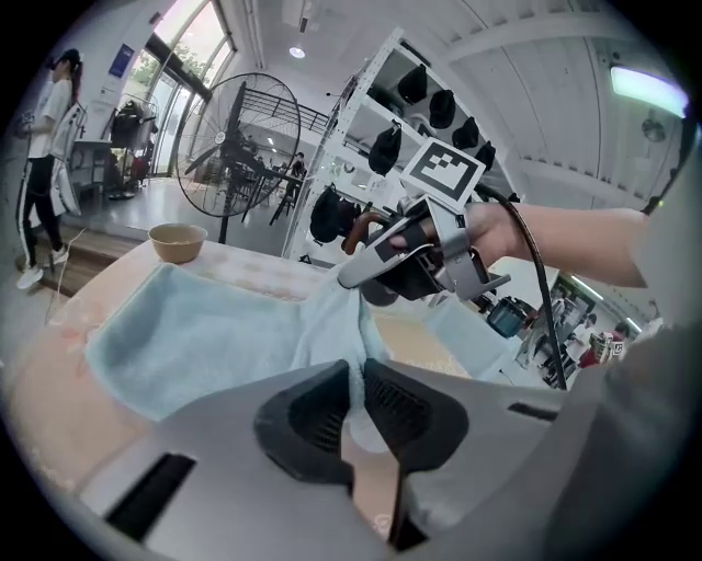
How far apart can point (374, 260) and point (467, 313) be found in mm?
1329

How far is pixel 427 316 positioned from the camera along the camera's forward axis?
1.430 metres

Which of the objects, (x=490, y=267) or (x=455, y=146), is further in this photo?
(x=455, y=146)

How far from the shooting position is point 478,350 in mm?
956

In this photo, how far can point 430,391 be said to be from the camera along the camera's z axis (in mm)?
62

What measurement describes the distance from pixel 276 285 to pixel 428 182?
0.306 metres

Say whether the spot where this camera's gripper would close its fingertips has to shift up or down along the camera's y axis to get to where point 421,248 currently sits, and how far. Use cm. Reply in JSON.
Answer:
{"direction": "up", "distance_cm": 8.4}

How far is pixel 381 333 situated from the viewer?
0.320 metres

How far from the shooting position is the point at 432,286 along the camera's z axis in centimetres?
19.1

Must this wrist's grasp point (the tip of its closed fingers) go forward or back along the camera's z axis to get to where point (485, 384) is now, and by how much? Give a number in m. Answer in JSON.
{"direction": "back", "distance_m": 0.054}

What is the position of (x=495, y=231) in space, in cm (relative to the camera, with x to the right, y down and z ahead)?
(15.1, -5.0, 14.0)

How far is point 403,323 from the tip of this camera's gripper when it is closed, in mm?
305

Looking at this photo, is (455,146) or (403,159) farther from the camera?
(403,159)

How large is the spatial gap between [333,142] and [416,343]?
820 millimetres

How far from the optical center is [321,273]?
0.438 m

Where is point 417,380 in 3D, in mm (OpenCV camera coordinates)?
(32, 51, 72)

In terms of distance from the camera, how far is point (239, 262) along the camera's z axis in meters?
0.326

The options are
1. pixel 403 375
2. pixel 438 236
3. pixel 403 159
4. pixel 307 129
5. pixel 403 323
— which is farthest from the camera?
pixel 307 129

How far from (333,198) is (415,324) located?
589 mm

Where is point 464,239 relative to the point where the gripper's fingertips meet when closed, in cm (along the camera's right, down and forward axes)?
(9.0, -8.8, 1.7)

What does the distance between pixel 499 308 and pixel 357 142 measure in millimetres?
1710

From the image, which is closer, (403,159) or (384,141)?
(384,141)

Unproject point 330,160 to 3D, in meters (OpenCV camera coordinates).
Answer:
(-0.097, -0.528, 0.643)

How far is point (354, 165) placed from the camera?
0.733 meters

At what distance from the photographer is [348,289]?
0.564 feet

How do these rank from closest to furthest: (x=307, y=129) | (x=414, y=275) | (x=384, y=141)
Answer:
(x=414, y=275)
(x=384, y=141)
(x=307, y=129)

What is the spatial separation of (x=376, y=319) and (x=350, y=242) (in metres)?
0.183
